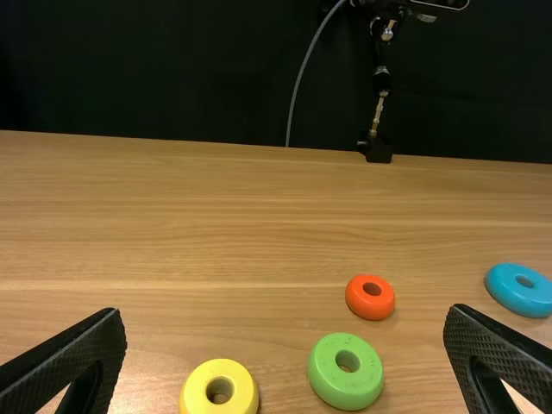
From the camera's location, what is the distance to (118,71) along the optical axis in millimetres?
580

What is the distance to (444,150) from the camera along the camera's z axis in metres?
0.770

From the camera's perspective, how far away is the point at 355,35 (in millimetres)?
623

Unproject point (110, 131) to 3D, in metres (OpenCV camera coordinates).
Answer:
(-0.316, -0.139, 0.630)

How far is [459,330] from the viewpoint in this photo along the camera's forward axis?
75 mm

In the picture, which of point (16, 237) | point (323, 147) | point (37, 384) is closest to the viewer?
point (37, 384)

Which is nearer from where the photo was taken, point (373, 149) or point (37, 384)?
point (37, 384)

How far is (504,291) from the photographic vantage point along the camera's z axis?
31.8cm

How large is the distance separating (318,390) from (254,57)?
545 millimetres

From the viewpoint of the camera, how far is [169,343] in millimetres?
249

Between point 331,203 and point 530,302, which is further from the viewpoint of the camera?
point 331,203

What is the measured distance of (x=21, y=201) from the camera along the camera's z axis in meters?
0.383

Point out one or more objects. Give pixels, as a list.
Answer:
- yellow ring [199,390]
- green ring [345,387]

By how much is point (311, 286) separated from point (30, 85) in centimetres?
59.6

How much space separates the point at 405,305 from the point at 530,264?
193 mm

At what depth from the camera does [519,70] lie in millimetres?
696

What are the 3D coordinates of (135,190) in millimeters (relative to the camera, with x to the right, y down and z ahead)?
(-184, -20, 432)

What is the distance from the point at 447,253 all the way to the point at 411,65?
43.8cm
